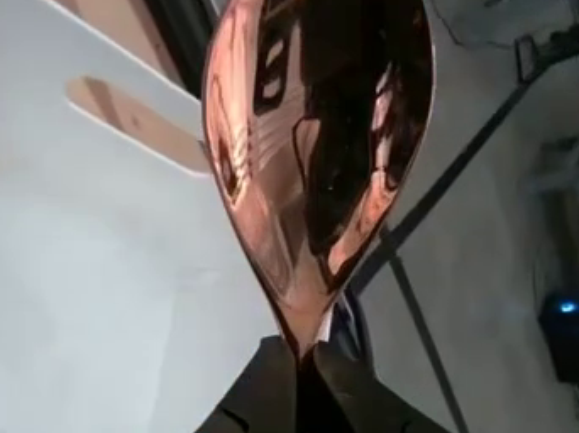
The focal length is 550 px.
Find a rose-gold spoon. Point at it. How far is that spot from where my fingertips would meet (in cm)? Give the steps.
Where the fingertips would meet: at (304, 364), depth ≈ 10.9 cm
Rose-gold spoon: at (320, 71), depth ≈ 9.2 cm
Forward = object depth - fingertip depth = 9.2 - 10.9 = -1.7 cm
Right of the fingertips ≈ 0.1 cm
Down from the fingertips ≈ -5.2 cm
Straight-line distance = √(forward² + right² + down²) = √((-1.7)² + 0.1² + (-5.2)²) = 5.5 cm
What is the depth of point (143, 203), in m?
0.207
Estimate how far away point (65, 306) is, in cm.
20.4
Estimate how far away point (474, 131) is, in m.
2.674
